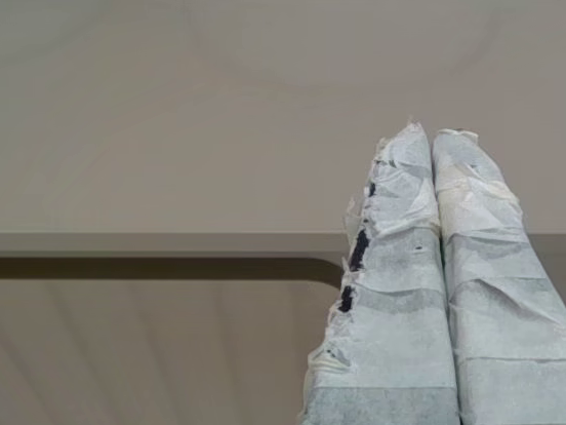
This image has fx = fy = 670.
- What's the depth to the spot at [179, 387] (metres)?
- 0.439 m
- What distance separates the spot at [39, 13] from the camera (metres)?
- 0.500 m
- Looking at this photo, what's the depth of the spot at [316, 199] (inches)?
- 13.9 in
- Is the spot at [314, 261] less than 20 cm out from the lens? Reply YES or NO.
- NO
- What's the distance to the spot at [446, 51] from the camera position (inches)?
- 17.4 in
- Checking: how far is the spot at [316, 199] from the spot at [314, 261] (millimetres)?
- 32 mm
